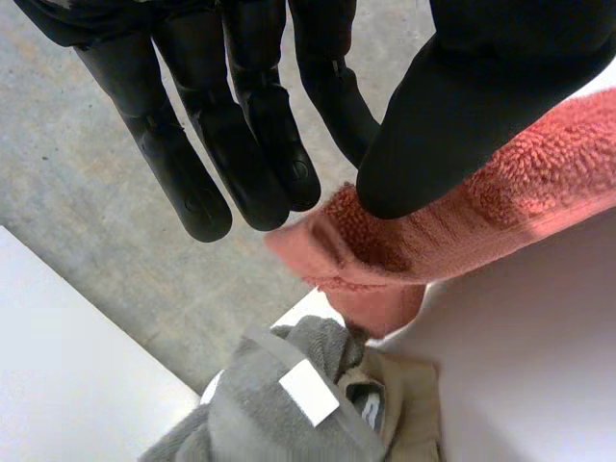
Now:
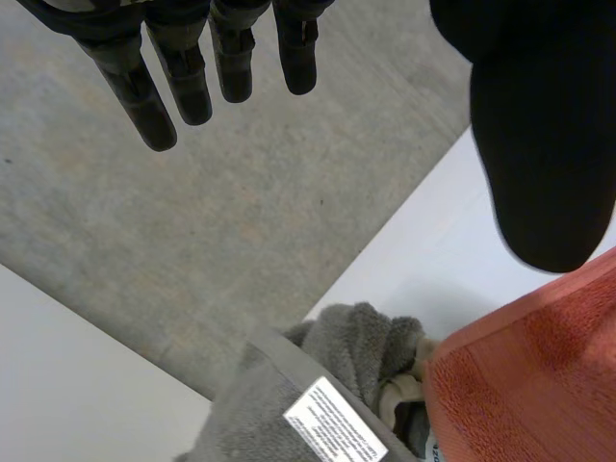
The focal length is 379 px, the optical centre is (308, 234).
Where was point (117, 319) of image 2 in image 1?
[116, 304]
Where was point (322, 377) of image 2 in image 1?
[305, 361]
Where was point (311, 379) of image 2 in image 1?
[297, 362]
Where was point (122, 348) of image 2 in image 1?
[117, 330]
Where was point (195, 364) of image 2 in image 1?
[177, 351]
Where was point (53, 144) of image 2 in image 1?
[87, 150]
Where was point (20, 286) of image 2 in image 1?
[38, 266]
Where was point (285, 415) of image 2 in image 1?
[279, 381]
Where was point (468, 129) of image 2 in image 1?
hidden
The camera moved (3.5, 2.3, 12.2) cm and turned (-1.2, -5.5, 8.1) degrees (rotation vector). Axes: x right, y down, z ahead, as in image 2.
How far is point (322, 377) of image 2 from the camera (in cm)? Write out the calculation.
In image 1: (305, 361)
Lens distortion: small
Without the rotation = (305, 361) rotated by (1.2, 5.5, -8.1) degrees = (359, 350)
Parallax in x = 359 - 322 = 37 px
Pixels from centre = 359 - 308 = 51 px
Depth = (focal length * move right - pixels from centre * move ahead) / parallax = (379 * 3.5 - 51 * 12.2) / 37 = (1326.5 - 622.2) / 37 = 704.3 / 37 = 19.0 cm
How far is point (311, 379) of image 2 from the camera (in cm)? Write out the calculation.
In image 1: (297, 362)
Lens distortion: small
Without the rotation = (297, 362) rotated by (1.2, 5.5, -8.1) degrees = (351, 351)
Parallax in x = 351 - 311 = 40 px
Pixels from centre = 351 - 308 = 43 px
Depth = (focal length * move right - pixels from centre * move ahead) / parallax = (379 * 3.5 - 43 * 12.2) / 40 = (1326.5 - 524.6) / 40 = 801.9 / 40 = 20.0 cm
